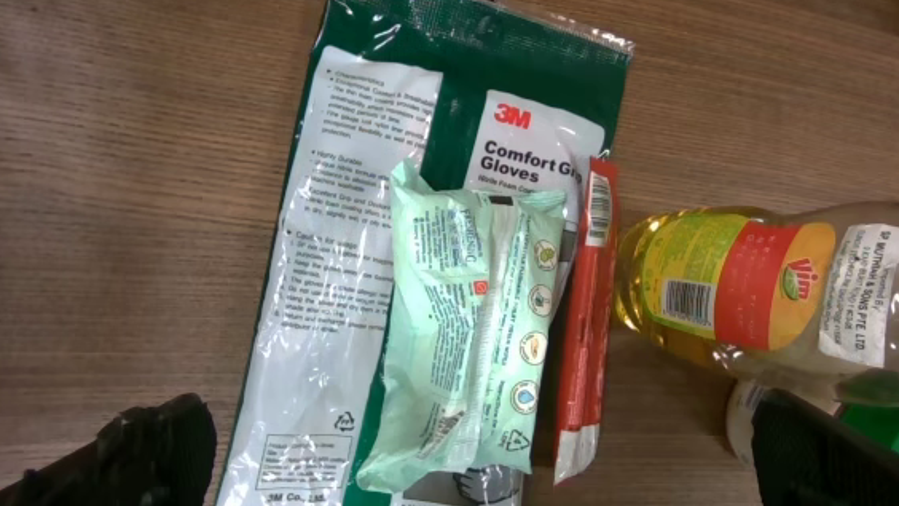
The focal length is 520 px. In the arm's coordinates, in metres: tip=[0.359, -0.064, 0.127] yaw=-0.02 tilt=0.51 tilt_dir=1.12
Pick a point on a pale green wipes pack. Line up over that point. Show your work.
Pale green wipes pack: pixel (458, 318)
Where the gripper would land: (419, 330)
Offset right in the picture ≈ 0.013 m
Offset up in the picture ≈ 0.006 m
Picture right, in the arm's axes = (cos(yaw), sin(yaw)) = (cos(-0.02), sin(-0.02)) = (1.000, -0.020)
Picture up, in the arm's axes = (-sin(yaw), cos(yaw)) = (0.020, 1.000)
Move = offset right × picture right + offset up × picture up = 0.013 × (1.000, -0.020) + 0.006 × (0.020, 1.000) = (0.013, 0.006) m
Goal = tip + move = (0.359, -0.064) + (0.013, 0.006) = (0.372, -0.058) m
Length of the move = √(0.013² + 0.006²) = 0.014 m
Lined up already (within 0.02 m)? 0.014 < 0.02, so yes
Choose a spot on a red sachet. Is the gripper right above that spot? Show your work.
Red sachet: pixel (587, 318)
Where the gripper would land: (419, 330)
Offset right in the picture ≈ 0.077 m
Offset up in the picture ≈ 0.001 m
Picture right, in the arm's axes = (cos(yaw), sin(yaw)) = (cos(-0.02), sin(-0.02)) = (1.000, -0.020)
Picture up, in the arm's axes = (-sin(yaw), cos(yaw)) = (0.020, 1.000)
Move = offset right × picture right + offset up × picture up = 0.077 × (1.000, -0.020) + 0.001 × (0.020, 1.000) = (0.077, -0.001) m
Goal = tip + move = (0.359, -0.064) + (0.077, -0.001) = (0.436, -0.065) m
Length of the move = √(0.077² + (-0.001)²) = 0.077 m
Lined up (within 0.02 m)? 0.077 ≥ 0.02, so no
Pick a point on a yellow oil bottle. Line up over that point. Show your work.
Yellow oil bottle: pixel (738, 276)
Where the gripper would land: (419, 330)
Offset right in the picture ≈ 0.101 m
Offset up in the picture ≈ 0.023 m
Picture right, in the arm's axes = (cos(yaw), sin(yaw)) = (cos(-0.02), sin(-0.02)) = (1.000, -0.020)
Picture up, in the arm's axes = (-sin(yaw), cos(yaw)) = (0.020, 1.000)
Move = offset right × picture right + offset up × picture up = 0.101 × (1.000, -0.020) + 0.023 × (0.020, 1.000) = (0.101, 0.021) m
Goal = tip + move = (0.359, -0.064) + (0.101, 0.021) = (0.460, -0.043) m
Length of the move = √(0.101² + 0.021²) = 0.103 m
Lined up already (within 0.02 m)? 0.103 ≥ 0.02, so no
